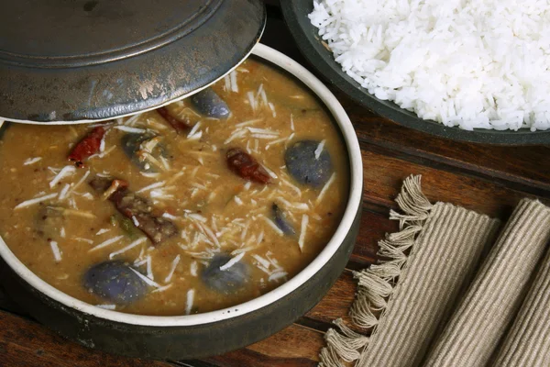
If you measured the shredded coconut garnish at (x=35, y=201) with a tape, what would you get along its longest side? I need it in cm. Answer: 2.3
Guess how far the shredded coconut garnish at (x=35, y=201) is from the lens. I need it in cm. Answer: 54.1
